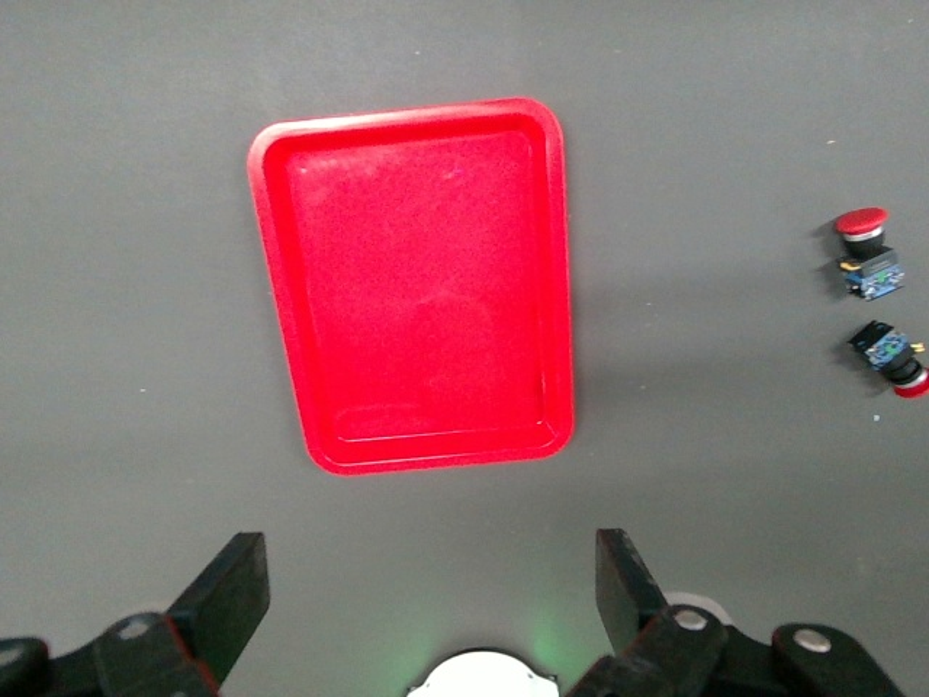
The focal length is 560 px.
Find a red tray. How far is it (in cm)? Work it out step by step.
Location: (414, 228)
Endpoints: (401, 111), (436, 466)
Apparent span = sqrt((436 - 401)**2 + (466 - 111)**2) = 357 px
Actual span ~ 33.8 cm
Depth = focal length * actual span / apparent span = 560 * 33.8 / 357 = 53.0 cm
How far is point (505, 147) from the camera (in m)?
0.493
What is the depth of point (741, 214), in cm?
51.5
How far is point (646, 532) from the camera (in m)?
0.628
